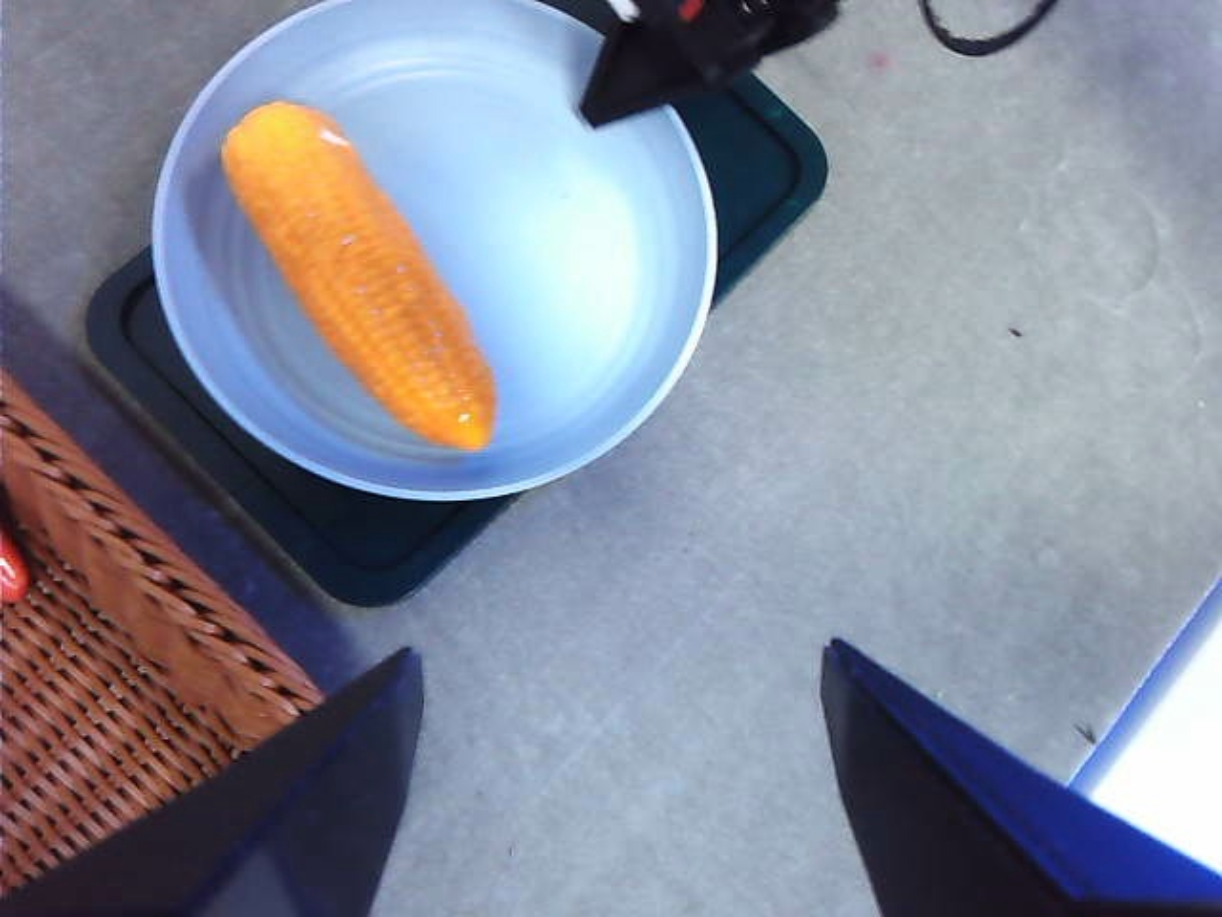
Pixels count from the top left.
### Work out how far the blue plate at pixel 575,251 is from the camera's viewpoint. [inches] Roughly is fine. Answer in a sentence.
From where the picture was taken, the blue plate at pixel 575,251 is about 14 in away.

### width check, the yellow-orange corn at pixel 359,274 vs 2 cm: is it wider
Yep

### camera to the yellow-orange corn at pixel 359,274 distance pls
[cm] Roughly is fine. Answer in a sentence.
The camera is separated from the yellow-orange corn at pixel 359,274 by 30 cm.

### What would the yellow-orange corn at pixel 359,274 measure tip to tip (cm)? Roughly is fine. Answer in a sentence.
Measured end to end, the yellow-orange corn at pixel 359,274 is approximately 14 cm.

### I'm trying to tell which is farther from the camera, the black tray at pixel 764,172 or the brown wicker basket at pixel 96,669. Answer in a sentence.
Comparing the black tray at pixel 764,172 with the brown wicker basket at pixel 96,669, the object at greater depth is the black tray.

